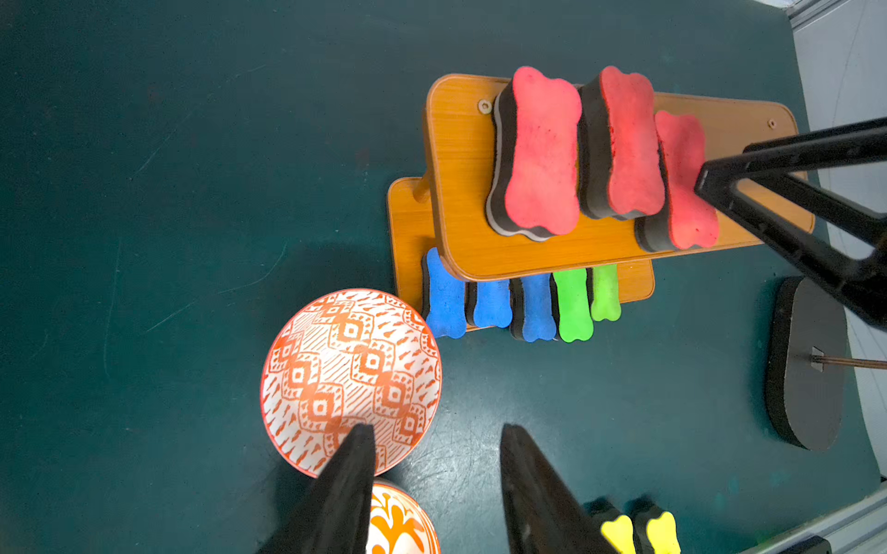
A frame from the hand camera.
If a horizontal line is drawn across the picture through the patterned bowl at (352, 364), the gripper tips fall below it.
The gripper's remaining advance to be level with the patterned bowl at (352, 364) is 12.6 centimeters.
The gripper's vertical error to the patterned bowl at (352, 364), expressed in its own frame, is 8.7 centimeters down.
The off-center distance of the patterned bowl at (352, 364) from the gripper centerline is 6.8 centimeters to the left.
